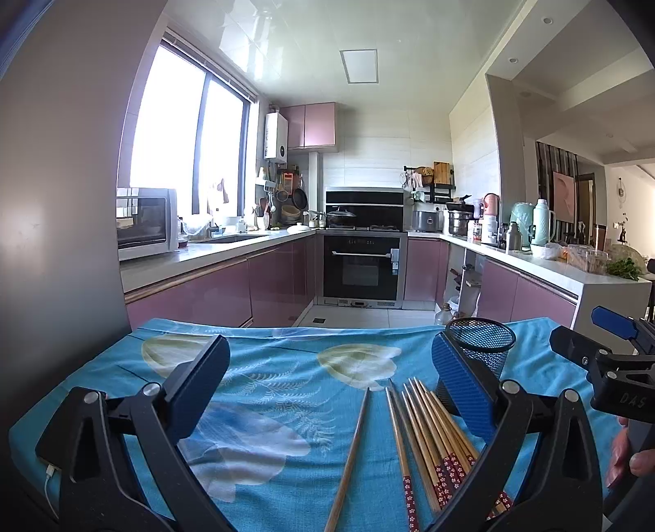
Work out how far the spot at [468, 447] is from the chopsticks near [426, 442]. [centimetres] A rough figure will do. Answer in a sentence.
Going straight from the spot at [468, 447] to the chopsticks near [426, 442] covers 5 centimetres.

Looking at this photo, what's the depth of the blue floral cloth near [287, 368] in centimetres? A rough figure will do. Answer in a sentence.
The blue floral cloth near [287, 368] has a depth from the camera of 34 centimetres.

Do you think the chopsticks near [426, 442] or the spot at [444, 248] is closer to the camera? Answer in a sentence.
Measured from the camera, the closer of the chopsticks near [426, 442] and the spot at [444, 248] is the chopsticks near [426, 442].

